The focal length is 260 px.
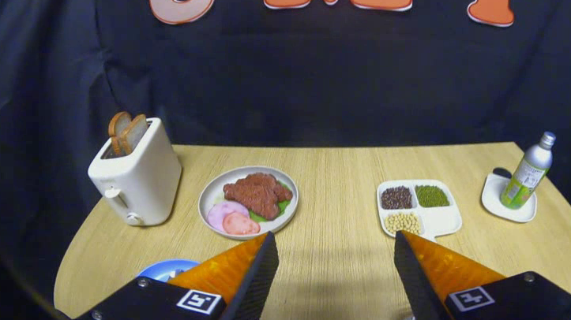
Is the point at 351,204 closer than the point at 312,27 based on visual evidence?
Yes

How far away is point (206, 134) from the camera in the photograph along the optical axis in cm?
88.2

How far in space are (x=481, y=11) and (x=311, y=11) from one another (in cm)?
42.5

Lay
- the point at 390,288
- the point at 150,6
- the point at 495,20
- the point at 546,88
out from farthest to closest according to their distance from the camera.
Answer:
the point at 150,6 → the point at 546,88 → the point at 495,20 → the point at 390,288

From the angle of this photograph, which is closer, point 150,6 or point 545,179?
point 545,179

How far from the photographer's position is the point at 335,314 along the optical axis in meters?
0.30

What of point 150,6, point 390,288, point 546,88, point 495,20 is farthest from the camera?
point 150,6

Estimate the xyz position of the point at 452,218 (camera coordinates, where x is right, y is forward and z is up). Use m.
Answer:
(0.292, 0.387, -0.133)

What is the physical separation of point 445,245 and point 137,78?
41.38 inches

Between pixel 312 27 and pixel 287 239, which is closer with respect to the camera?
pixel 287 239

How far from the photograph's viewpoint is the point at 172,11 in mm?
588

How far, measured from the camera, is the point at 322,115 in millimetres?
708

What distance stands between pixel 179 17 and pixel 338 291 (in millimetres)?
830

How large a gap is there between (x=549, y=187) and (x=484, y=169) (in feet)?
0.64

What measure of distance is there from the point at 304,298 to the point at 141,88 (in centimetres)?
90.6

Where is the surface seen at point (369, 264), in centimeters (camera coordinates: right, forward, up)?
(12.3, 36.5, -19.4)

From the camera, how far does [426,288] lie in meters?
0.08

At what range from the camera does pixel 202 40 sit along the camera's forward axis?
2.086 feet

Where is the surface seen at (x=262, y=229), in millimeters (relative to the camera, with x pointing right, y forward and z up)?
(-44, 444, -142)

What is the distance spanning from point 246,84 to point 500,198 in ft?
2.36

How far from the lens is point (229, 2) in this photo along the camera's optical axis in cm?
53.9

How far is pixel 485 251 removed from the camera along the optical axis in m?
0.32

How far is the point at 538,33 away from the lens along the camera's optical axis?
0.34 metres
